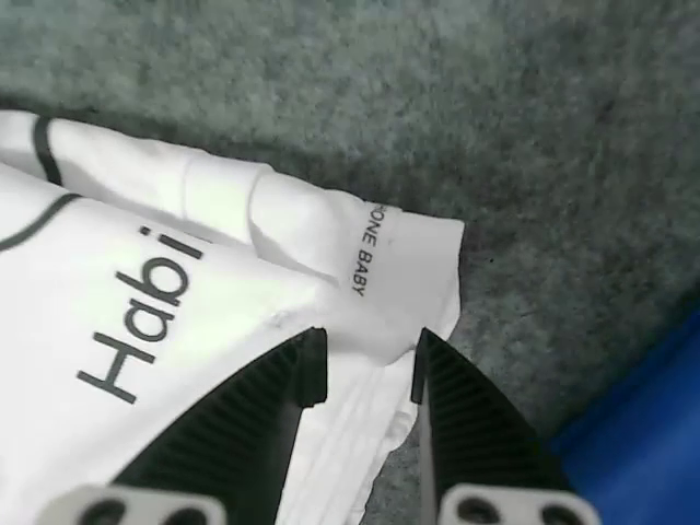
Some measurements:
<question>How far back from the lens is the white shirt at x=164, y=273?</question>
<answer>~13 centimetres.</answer>
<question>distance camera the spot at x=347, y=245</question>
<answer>~13 centimetres.</answer>
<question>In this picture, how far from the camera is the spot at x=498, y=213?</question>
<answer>~15 centimetres.</answer>
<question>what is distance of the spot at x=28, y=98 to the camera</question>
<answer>~14 centimetres.</answer>
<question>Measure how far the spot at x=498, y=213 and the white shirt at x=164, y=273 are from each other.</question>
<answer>~10 centimetres.</answer>
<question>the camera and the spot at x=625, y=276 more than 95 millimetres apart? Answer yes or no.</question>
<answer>Yes.</answer>
